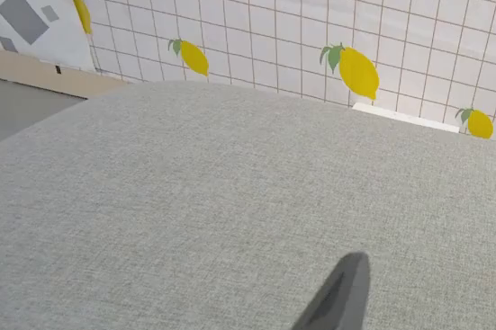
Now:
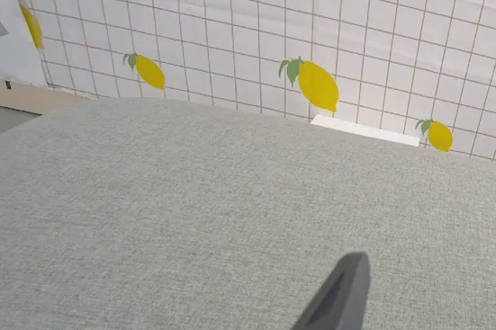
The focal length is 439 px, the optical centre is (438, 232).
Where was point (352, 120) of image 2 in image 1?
[391, 107]
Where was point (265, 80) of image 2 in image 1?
[306, 67]
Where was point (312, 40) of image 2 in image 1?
[354, 26]
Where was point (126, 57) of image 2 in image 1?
[171, 43]
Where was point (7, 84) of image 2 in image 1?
[57, 69]
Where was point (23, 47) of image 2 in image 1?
[73, 32]
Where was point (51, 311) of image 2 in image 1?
[104, 300]
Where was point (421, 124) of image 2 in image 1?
[461, 113]
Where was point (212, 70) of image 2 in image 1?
[254, 56]
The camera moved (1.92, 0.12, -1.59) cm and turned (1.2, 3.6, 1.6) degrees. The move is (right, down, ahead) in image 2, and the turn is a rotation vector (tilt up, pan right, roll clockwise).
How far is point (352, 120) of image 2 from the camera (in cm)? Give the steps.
Same point in image 1: (391, 107)
Lens distortion: small
Corrected for the turn = (391, 107) rotated by (-1.2, -3.6, -1.6) degrees = (360, 118)
Parallax in x = 360 − 352 = 8 px, too small to triangulate
Depth by eye ≈ 90.1 cm
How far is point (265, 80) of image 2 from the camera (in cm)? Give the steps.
Same point in image 1: (306, 67)
Lens distortion: small
Corrected for the turn = (306, 67) rotated by (-1.2, -3.6, -1.6) degrees = (272, 78)
Parallax in x = 272 − 265 = 7 px, too small to triangulate
Depth by eye ≈ 86.5 cm
